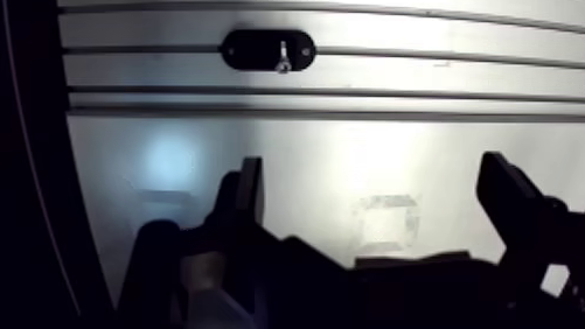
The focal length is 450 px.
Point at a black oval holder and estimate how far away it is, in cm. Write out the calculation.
Position in the image: (244, 49)
Opposite edges: (218, 51), (317, 51)
Apparent size = 317 - 218 = 99 px
Physical size: about 10.9 cm
Depth = focal length * physical size / apparent size = 450 * 10.9 / 99 = 49.5 cm
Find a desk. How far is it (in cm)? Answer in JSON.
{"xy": [385, 6], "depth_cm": 49.1}
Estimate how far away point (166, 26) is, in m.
0.486
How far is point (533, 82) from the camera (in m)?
0.528
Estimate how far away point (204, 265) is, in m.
0.122
